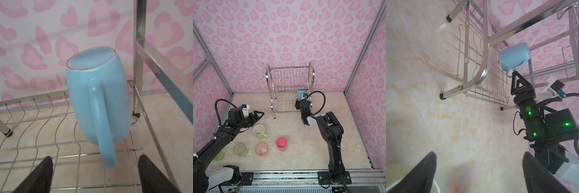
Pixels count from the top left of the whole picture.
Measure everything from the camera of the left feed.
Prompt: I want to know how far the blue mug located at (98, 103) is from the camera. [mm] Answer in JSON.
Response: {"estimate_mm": 108}

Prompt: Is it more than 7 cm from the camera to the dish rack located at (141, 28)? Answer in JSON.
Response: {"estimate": true}

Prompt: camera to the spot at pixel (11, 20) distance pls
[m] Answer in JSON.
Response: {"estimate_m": 0.239}

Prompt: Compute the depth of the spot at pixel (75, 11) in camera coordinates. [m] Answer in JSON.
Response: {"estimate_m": 0.228}

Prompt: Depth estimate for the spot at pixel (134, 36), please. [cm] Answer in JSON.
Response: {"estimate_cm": 15.9}

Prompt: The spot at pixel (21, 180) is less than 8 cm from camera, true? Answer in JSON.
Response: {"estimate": false}

